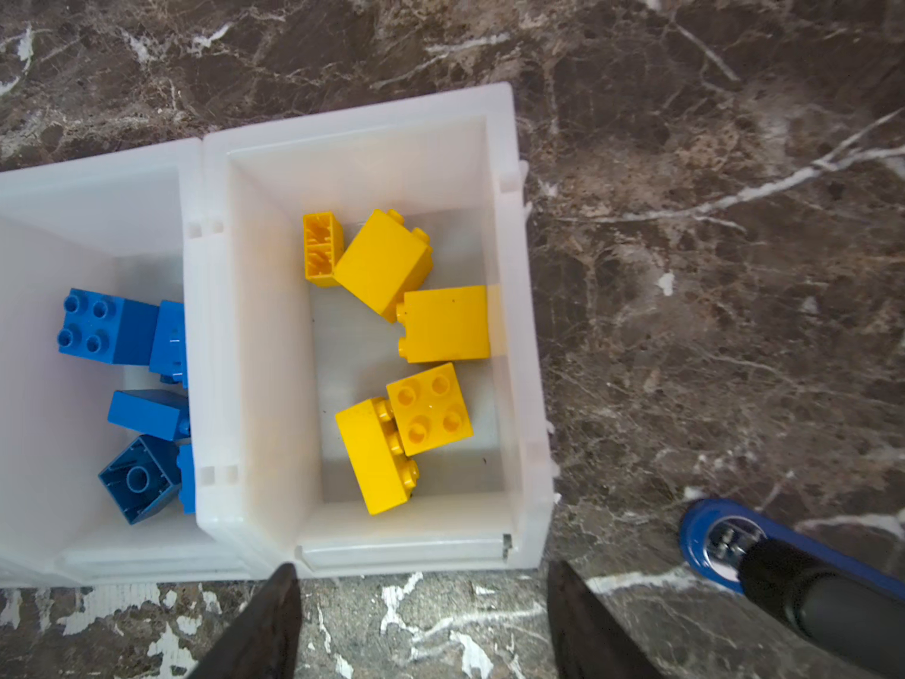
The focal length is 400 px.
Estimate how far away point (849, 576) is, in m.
0.141
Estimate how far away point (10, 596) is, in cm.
24.6
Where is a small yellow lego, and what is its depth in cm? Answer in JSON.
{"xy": [430, 411], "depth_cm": 17.8}
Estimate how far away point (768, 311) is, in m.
0.202
